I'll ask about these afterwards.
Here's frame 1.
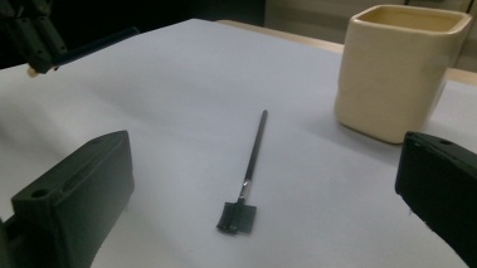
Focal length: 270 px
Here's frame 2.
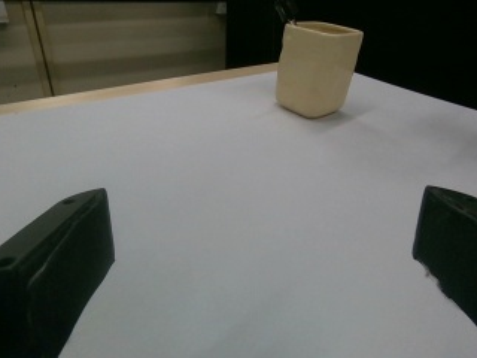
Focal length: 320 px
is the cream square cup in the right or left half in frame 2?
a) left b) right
b) right

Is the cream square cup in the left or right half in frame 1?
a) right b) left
a) right

